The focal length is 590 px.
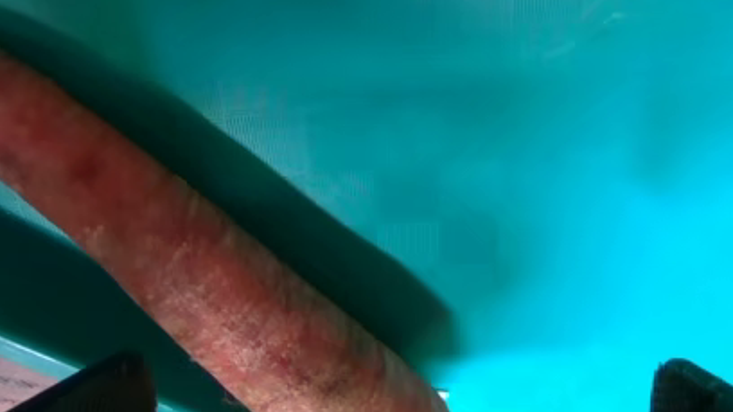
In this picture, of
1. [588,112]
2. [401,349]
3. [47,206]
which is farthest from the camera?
[401,349]

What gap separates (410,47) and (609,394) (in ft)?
0.372

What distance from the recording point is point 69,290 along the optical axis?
0.111m

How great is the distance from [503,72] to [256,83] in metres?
0.044

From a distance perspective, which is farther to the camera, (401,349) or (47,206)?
(401,349)

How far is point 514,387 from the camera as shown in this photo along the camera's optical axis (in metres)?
0.150

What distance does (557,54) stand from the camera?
0.338 ft

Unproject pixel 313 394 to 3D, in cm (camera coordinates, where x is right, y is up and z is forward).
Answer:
(-0.9, -3.3, 10.4)

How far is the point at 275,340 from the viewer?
10.1 cm

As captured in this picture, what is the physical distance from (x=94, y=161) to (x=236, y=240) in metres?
0.026

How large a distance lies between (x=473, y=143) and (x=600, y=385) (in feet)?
0.280

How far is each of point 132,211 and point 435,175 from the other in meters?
0.054

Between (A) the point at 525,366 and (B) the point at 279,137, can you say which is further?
(A) the point at 525,366

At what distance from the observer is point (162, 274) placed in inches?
3.70

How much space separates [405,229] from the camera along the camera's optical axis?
120 millimetres

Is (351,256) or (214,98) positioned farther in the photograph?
(351,256)

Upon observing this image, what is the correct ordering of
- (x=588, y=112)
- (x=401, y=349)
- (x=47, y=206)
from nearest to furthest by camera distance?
(x=47, y=206) < (x=588, y=112) < (x=401, y=349)

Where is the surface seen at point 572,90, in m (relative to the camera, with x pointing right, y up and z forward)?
(0.039, 0.022, 0.107)

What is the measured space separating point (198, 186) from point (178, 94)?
1.8 centimetres

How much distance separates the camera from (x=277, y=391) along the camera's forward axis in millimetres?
103

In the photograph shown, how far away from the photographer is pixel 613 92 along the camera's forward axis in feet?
0.356

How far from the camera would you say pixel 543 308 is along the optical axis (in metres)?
0.136

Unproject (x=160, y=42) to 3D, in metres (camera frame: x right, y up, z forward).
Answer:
(-0.033, 0.026, 0.094)
